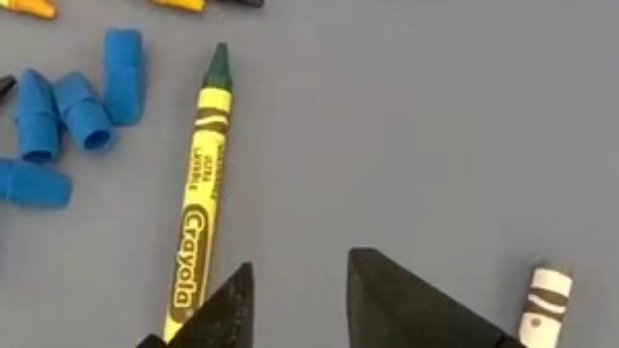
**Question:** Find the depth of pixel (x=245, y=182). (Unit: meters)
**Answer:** 0.175 m.

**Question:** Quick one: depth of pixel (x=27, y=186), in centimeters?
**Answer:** 16.1 cm.

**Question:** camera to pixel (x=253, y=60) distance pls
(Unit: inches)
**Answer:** 7.2 in.

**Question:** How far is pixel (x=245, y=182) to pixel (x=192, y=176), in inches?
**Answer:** 0.6 in.

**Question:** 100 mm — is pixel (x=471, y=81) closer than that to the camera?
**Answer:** No.

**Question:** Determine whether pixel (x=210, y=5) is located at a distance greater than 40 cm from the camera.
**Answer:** No.

